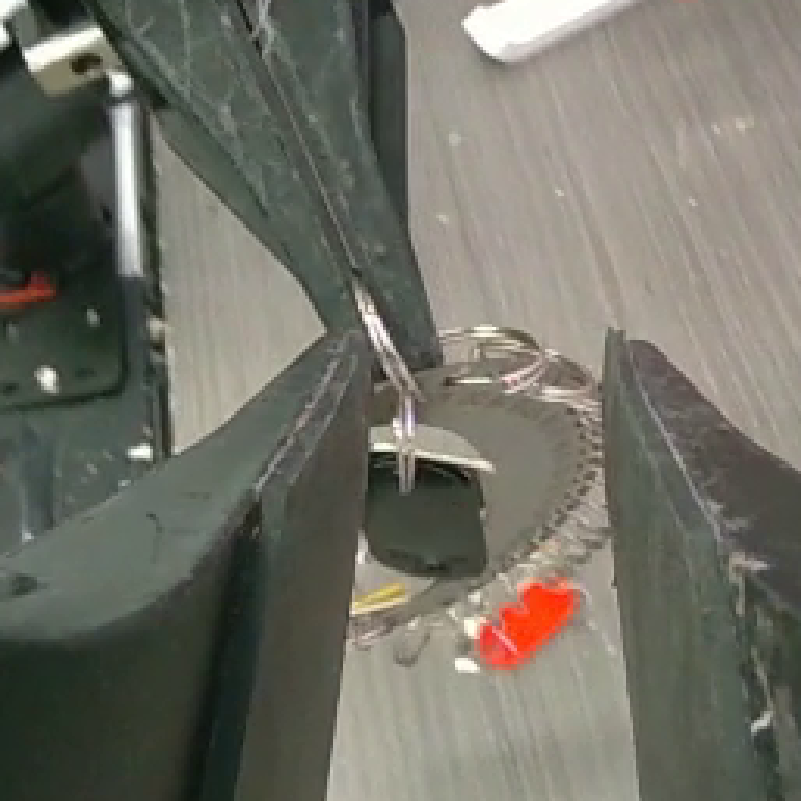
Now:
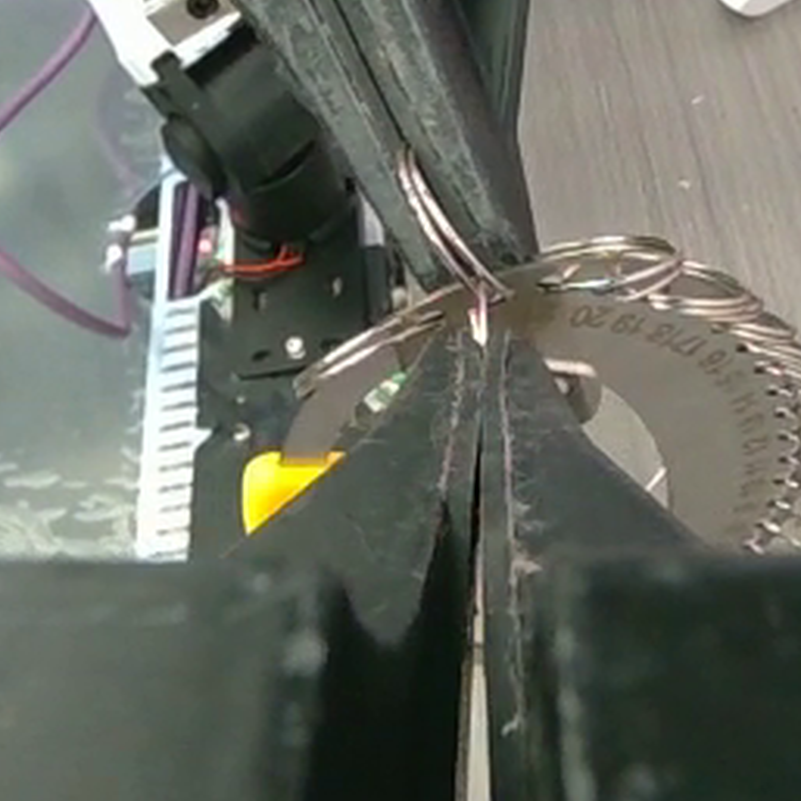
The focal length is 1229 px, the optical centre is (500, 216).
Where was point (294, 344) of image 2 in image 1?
[47, 375]
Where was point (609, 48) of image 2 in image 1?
hidden
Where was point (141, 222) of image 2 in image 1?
out of view
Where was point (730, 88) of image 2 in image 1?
[486, 129]
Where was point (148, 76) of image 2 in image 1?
out of view
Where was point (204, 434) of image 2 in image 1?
out of view
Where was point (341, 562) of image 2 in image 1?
on the gripper
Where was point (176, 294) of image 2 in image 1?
out of view
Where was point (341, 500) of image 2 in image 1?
on the gripper
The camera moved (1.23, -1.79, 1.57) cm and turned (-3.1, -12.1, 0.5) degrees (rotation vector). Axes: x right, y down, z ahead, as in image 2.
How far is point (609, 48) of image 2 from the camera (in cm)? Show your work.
In image 1: hidden, so can't triangulate
Depth by eye ≈ 69.7 cm
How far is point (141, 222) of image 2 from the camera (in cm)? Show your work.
In image 1: out of view, so can't triangulate
Depth by eye ≈ 68.6 cm
